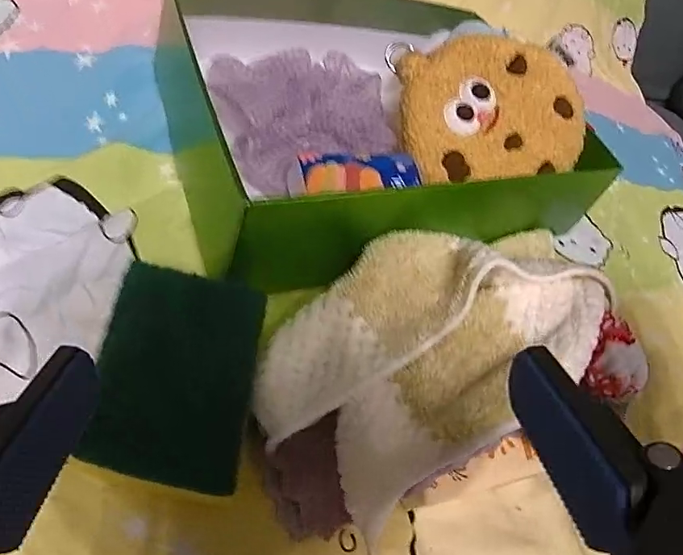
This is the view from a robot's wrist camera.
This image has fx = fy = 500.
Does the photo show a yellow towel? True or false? True.
